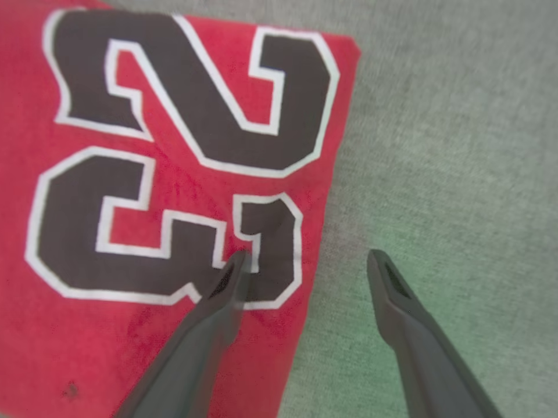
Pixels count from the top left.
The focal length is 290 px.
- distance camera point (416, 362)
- The depth is 6.1 centimetres.
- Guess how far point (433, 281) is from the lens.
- 10.3 centimetres or so.
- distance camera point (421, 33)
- About 10.1 centimetres from the camera.
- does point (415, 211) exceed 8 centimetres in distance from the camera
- yes
